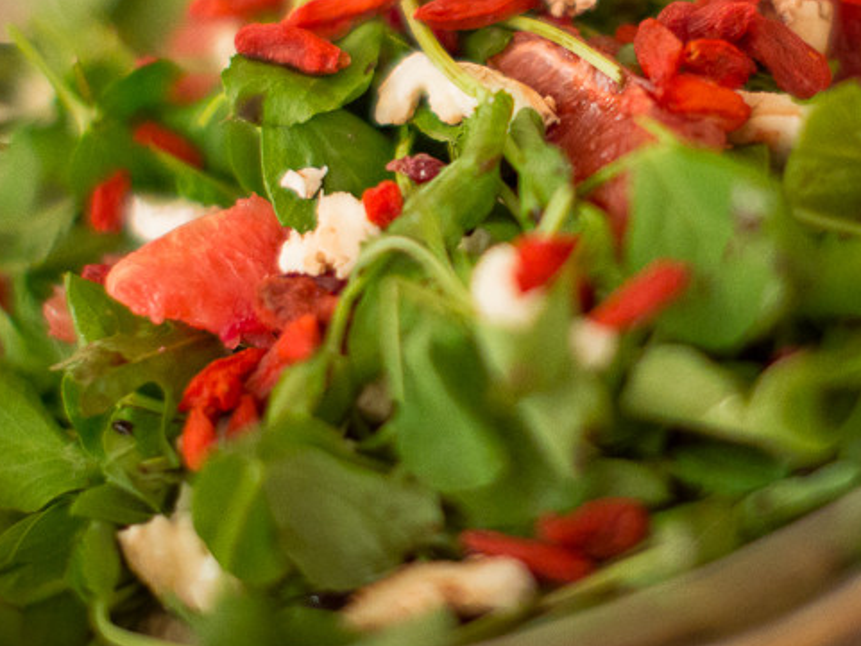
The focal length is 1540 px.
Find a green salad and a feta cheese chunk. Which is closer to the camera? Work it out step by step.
Green salad: at (473, 226), depth ~ 25.7 cm
Feta cheese chunk: at (441, 591), depth ~ 22.6 cm
Comparison: 22.6 < 25.7
Answer: feta cheese chunk
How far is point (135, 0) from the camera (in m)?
0.363
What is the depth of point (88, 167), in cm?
31.0
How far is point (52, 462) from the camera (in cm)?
26.8
